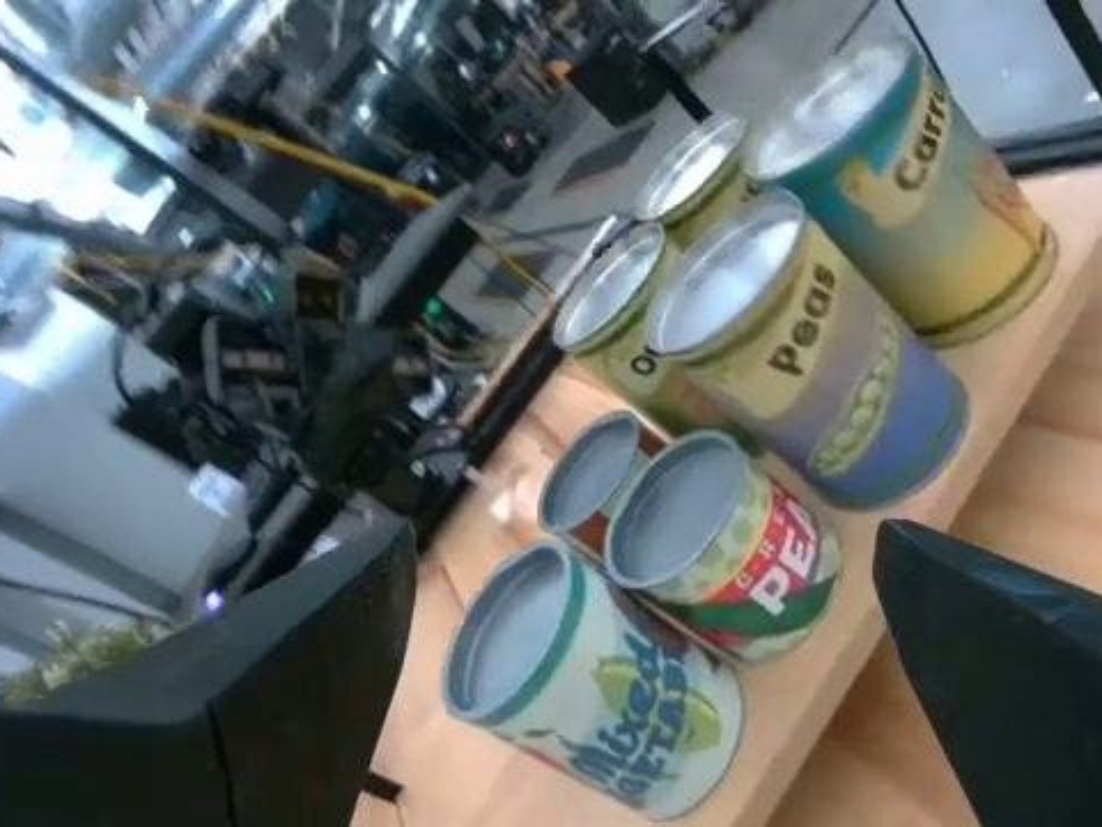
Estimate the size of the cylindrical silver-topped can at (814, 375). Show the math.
True span ≈ 11.5 cm
Opposite edges: (698, 245), (915, 488)
Span in pixels = sqrt((915 - 698)^2 + (488 - 245)^2) = 326 px
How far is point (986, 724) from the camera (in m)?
0.083
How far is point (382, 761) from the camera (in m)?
0.540
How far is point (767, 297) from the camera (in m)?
0.223
